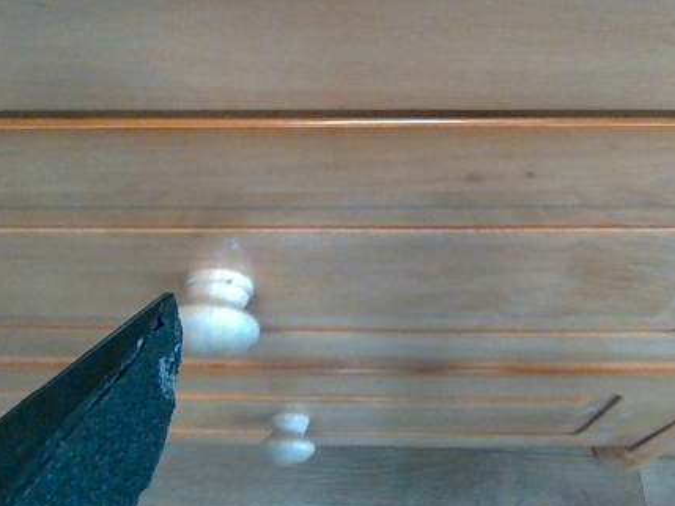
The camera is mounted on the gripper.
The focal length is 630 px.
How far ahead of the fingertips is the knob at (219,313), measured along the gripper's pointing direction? 1.8 in
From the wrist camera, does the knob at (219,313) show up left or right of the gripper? Left
